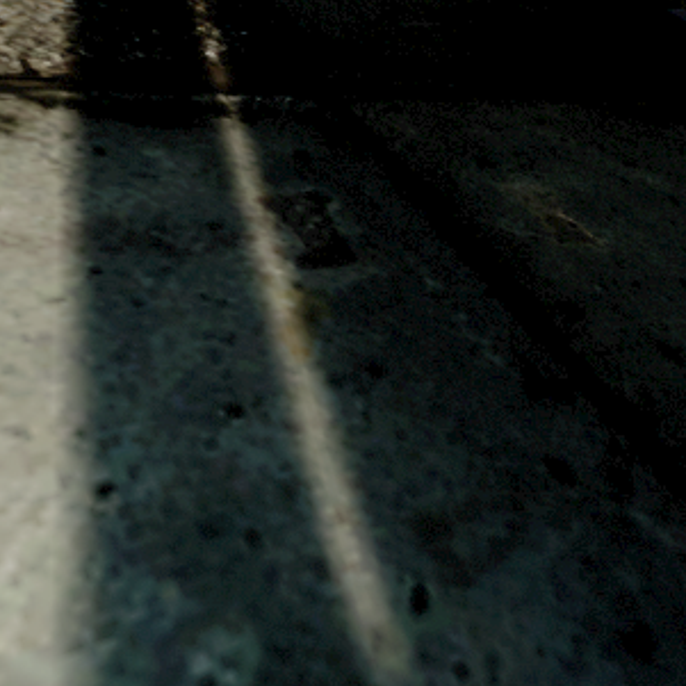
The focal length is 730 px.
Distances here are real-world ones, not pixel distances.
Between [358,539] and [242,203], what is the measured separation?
3.96 feet

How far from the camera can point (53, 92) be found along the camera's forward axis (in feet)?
8.04

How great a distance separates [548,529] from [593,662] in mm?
321

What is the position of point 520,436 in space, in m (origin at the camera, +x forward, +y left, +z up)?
(2.00, -0.48, -0.26)

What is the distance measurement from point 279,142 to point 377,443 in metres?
1.36

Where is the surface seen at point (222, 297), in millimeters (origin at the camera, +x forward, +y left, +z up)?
(2004, 335, 122)

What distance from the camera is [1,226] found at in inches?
75.6

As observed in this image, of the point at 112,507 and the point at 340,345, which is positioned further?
the point at 340,345

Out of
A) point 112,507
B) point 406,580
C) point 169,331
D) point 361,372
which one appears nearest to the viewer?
point 112,507

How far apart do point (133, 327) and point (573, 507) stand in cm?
121

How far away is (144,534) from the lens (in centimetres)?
144

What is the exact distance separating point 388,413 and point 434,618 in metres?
0.55

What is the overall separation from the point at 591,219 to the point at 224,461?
6.86ft

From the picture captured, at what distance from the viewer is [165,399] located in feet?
5.55

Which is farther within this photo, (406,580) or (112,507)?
(406,580)

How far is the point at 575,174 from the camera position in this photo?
3.34 meters

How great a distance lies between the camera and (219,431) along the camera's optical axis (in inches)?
66.1

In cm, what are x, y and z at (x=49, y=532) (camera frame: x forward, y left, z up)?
(138, 56, -36)

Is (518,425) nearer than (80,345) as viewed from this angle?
No

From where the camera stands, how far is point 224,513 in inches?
60.2

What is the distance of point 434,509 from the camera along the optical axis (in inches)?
67.8

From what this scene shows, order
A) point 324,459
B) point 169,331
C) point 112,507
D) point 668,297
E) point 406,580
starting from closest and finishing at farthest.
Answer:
1. point 112,507
2. point 406,580
3. point 324,459
4. point 169,331
5. point 668,297

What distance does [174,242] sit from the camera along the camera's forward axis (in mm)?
2101
